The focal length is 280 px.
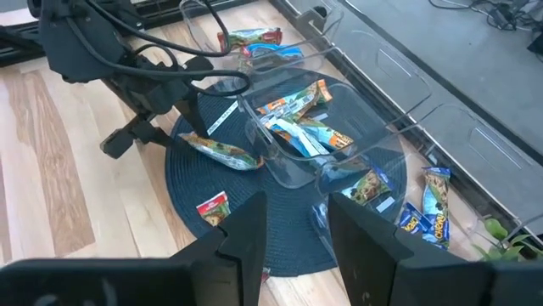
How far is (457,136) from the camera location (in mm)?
402

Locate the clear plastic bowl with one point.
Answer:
[318, 136]

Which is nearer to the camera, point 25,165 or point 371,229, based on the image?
point 371,229

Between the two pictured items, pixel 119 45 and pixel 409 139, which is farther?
pixel 409 139

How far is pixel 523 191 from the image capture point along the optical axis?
375 millimetres

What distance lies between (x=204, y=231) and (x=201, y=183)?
0.239 ft

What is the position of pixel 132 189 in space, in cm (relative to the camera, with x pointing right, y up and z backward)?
(-20.0, -5.0, -39.5)

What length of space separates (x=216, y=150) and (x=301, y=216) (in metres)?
0.157

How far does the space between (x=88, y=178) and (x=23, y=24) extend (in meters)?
0.413

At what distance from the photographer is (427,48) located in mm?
2019

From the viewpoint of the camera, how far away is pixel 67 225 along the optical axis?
14.25 inches

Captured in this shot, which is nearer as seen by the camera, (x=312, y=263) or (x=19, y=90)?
(x=312, y=263)

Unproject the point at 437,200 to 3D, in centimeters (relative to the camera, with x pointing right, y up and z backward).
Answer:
(23.7, -6.4, -39.3)

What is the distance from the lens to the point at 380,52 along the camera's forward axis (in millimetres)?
450

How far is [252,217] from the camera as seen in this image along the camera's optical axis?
0.267 feet

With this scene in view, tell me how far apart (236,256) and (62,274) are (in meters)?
0.031

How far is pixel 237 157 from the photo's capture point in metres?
0.403

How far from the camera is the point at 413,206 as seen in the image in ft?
1.243
